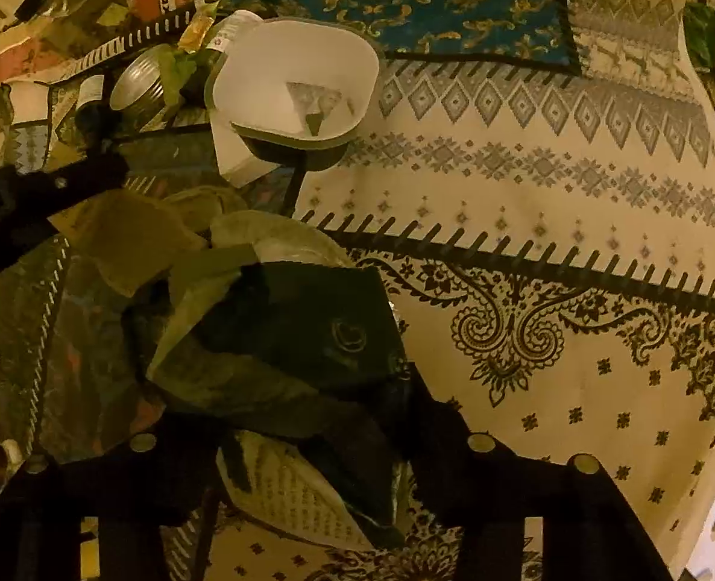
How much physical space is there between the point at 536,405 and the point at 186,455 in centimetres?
12.0

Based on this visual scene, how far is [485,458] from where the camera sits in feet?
0.25

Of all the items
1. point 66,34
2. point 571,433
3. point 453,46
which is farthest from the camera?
point 66,34

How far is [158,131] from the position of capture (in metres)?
0.22

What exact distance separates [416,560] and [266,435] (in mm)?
96

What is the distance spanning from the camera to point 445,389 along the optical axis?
13.8 cm

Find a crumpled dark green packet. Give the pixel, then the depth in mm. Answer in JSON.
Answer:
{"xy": [307, 340], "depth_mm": 86}

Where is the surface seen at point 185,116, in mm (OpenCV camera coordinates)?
(-116, -121, 216)

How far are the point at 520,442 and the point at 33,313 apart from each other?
380mm

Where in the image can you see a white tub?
[295, 81]

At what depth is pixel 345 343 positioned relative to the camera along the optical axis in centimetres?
8.9

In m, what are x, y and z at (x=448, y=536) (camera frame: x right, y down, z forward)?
(0.039, 0.096, 0.120)

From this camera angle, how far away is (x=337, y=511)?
87mm

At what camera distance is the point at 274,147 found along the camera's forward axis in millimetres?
154

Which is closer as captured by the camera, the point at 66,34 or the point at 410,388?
the point at 410,388

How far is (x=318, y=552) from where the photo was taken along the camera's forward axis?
0.440 ft

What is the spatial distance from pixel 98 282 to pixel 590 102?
323 mm

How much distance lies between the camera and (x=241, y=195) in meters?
0.18

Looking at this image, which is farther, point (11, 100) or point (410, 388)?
point (11, 100)
